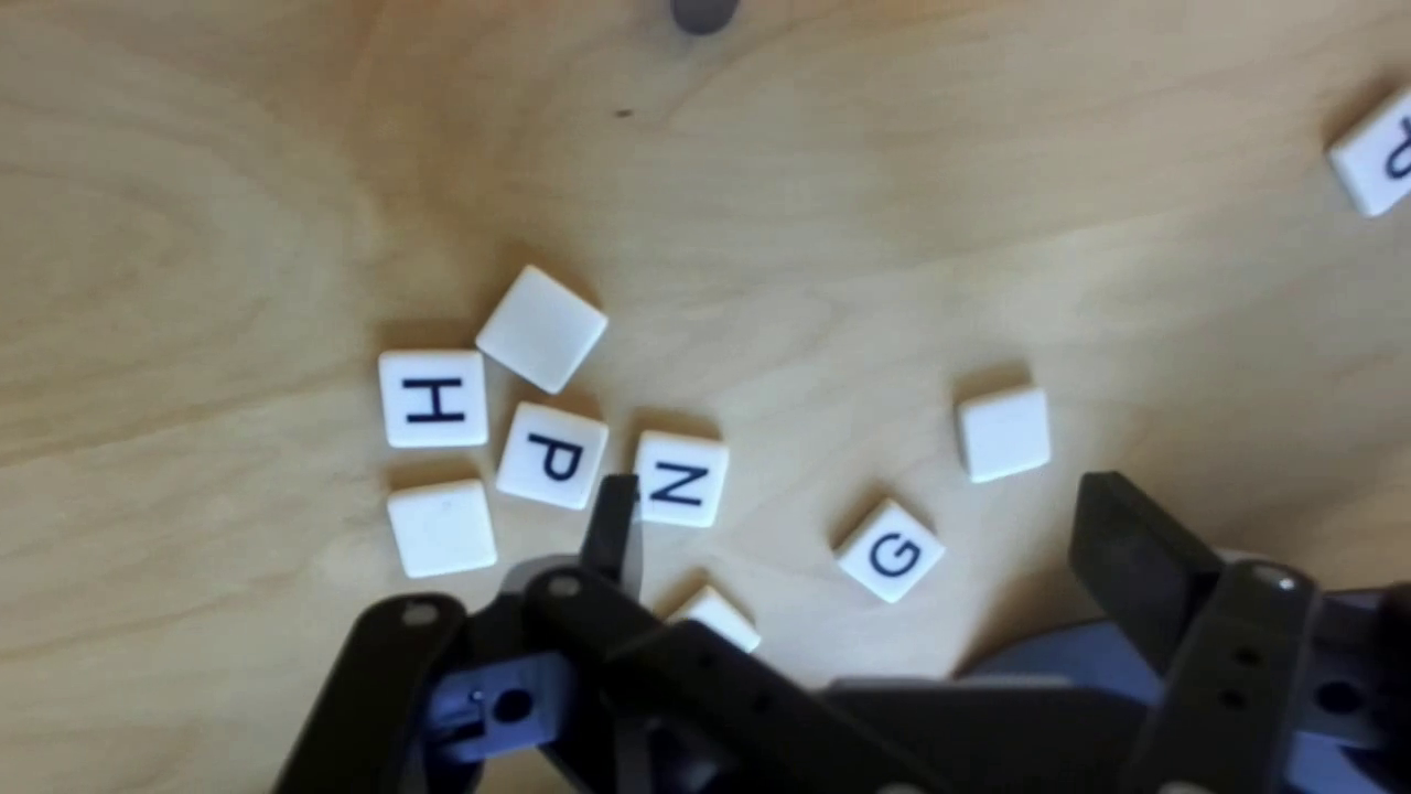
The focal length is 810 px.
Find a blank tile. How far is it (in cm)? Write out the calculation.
Position in the image: (438, 514)
Edges: (394, 537), (489, 521)
Size in the image = sqrt((489 - 394)**2 + (537 - 521)**2) = 96 px
Physical size ~ 1.9 cm
Distance = focal length * physical size / size in the image = 810 * 1.9 / 96 = 16.0 cm
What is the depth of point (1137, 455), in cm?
18.6
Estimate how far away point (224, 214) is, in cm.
14.3
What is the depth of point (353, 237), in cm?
14.8
